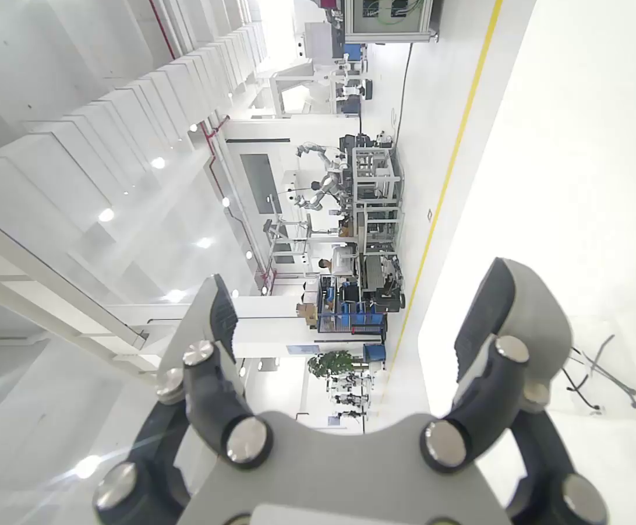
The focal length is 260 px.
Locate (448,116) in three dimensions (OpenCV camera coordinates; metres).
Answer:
(1.218, -1.350, 2.237)

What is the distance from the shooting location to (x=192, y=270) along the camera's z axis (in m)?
5.959

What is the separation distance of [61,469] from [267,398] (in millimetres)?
4120

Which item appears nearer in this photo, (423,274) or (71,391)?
(423,274)

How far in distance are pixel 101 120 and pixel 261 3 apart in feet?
13.249

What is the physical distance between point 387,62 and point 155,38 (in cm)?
385.5

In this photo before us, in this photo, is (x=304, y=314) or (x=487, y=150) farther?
(x=304, y=314)

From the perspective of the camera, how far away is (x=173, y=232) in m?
5.389

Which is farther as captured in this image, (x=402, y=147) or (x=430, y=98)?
(x=402, y=147)

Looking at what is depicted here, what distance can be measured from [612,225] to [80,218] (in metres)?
4.362

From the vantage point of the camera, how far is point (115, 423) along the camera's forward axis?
463.0cm

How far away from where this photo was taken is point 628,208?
0.665 ft

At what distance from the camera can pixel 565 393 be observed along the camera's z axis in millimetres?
278

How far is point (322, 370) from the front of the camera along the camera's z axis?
6.153 metres

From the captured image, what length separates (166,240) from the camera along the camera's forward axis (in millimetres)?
5236

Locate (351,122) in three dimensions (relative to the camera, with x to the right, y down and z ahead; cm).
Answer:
(86.8, -348.7, 631.6)

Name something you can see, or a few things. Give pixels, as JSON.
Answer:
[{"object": "zip tie", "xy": [599, 371]}]

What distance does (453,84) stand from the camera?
84.06 inches
